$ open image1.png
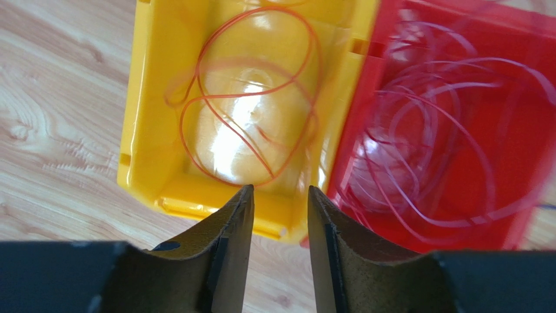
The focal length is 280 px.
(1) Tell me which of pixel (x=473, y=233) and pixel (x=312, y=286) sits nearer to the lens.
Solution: Pixel (x=473, y=233)
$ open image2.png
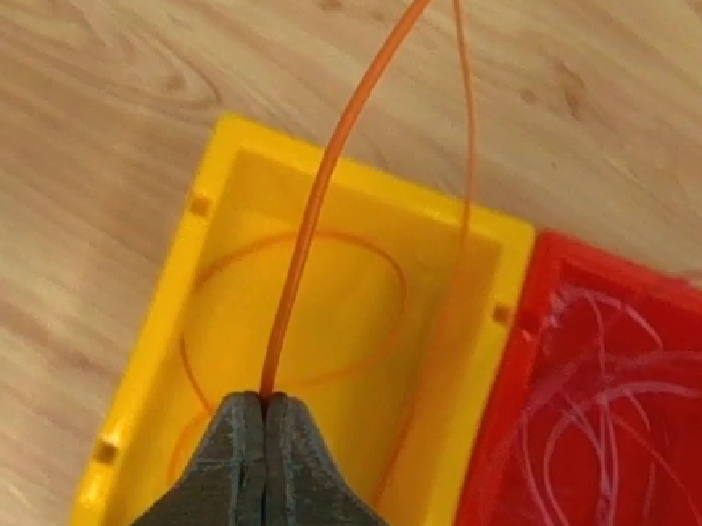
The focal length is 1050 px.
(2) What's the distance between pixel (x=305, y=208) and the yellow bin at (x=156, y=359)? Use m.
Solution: Around 0.083 m
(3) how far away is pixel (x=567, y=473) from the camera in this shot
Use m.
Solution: Around 0.442 m
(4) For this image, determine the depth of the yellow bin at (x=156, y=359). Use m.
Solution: Around 0.341 m
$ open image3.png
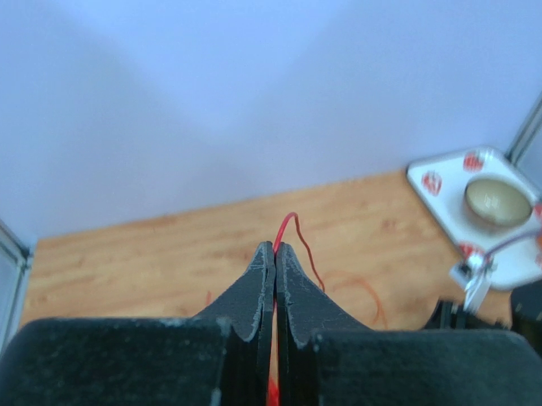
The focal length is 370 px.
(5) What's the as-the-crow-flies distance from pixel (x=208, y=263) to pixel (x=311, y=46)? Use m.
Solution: Around 0.445 m
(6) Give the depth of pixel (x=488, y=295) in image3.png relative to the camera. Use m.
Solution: Around 0.668 m
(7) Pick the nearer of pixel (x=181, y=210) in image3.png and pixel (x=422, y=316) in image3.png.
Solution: Pixel (x=422, y=316) in image3.png
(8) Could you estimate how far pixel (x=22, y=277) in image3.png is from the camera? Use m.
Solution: Around 0.752 m
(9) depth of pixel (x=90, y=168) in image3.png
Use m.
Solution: Around 0.683 m
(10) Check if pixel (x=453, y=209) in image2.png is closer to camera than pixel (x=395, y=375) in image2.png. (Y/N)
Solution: Y
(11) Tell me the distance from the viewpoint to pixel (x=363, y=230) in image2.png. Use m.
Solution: Around 0.418 m
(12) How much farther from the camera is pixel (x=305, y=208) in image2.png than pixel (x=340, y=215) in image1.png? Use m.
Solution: 0.282 m
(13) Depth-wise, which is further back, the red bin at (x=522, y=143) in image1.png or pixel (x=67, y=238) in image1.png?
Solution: Pixel (x=67, y=238) in image1.png
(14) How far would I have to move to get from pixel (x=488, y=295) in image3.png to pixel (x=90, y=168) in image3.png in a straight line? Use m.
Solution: Around 0.777 m
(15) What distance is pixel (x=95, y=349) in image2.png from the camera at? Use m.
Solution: Around 0.415 m
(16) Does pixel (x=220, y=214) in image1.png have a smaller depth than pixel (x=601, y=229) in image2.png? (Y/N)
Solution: Y
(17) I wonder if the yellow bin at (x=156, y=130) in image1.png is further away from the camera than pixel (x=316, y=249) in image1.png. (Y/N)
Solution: Y
